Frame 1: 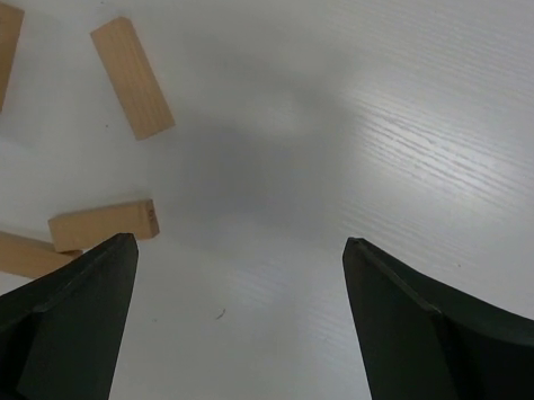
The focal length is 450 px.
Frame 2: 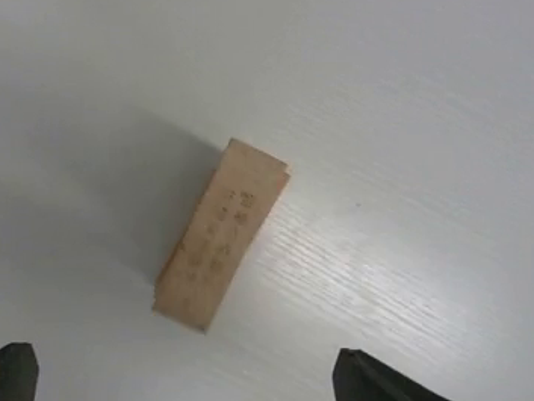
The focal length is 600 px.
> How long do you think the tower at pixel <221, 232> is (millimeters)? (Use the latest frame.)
85 mm
